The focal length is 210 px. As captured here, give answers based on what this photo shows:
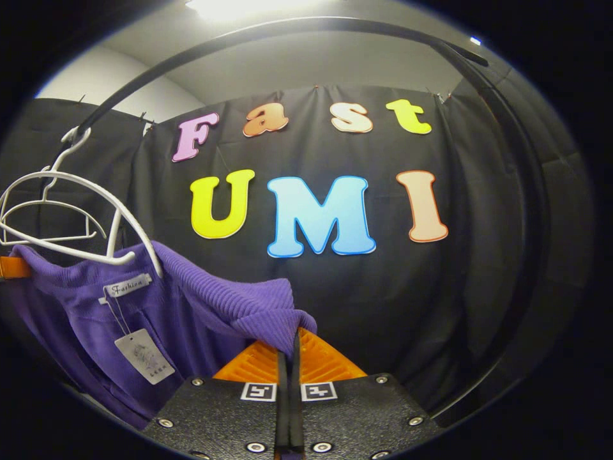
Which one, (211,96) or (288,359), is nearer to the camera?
(288,359)

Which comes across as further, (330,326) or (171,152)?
(171,152)

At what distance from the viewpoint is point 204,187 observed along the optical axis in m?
0.813

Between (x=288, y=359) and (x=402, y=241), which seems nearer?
(x=288, y=359)

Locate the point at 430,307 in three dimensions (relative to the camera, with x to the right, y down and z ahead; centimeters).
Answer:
(46.0, 31.4, 60.1)

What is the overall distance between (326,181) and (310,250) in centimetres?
28.1

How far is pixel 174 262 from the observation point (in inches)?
5.15

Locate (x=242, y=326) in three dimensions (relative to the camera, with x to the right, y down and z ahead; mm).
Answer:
(-37, 65, 104)

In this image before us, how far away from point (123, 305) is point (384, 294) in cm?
67.4

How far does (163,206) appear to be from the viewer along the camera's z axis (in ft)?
2.751

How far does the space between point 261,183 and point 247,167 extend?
0.388 feet

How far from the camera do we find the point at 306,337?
4.57 inches

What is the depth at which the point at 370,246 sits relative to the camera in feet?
2.102

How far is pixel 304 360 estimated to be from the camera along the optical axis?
0.089 metres

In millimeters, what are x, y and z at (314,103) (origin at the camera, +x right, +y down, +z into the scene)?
(54, -696, 815)

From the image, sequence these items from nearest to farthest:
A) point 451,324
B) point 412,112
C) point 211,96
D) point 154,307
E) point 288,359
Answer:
point 288,359
point 154,307
point 451,324
point 412,112
point 211,96

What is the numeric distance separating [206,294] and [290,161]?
73.6 centimetres

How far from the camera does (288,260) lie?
669 millimetres

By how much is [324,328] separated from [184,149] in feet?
3.861

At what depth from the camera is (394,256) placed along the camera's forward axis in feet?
2.072

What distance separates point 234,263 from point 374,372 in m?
0.741

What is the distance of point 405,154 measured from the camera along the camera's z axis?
2.277 feet

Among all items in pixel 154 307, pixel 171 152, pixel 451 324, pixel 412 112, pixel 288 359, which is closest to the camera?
pixel 288 359
